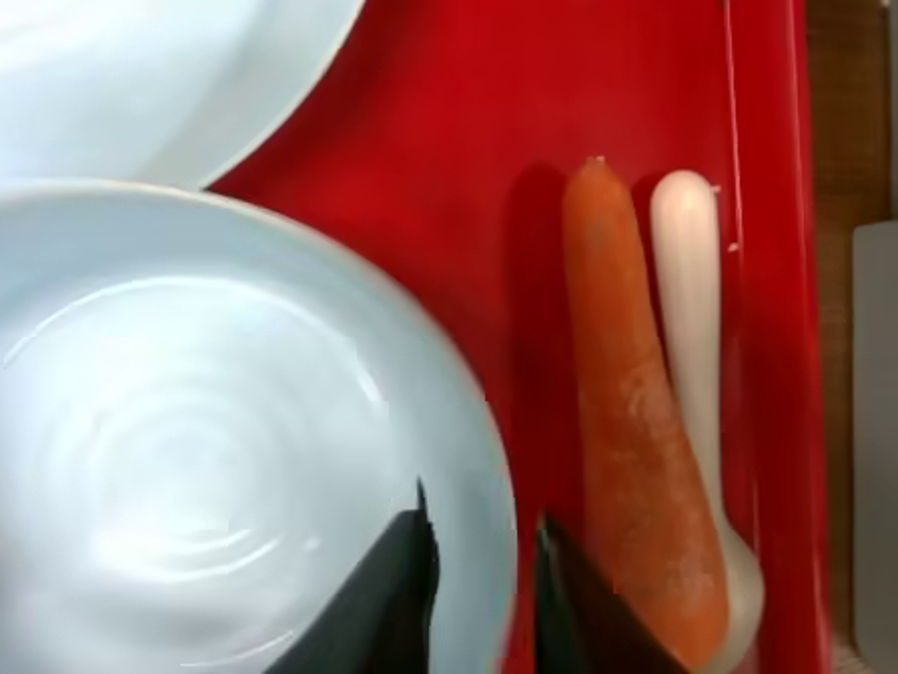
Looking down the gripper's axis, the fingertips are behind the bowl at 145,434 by 3.3 centimeters.
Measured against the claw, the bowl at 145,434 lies left.
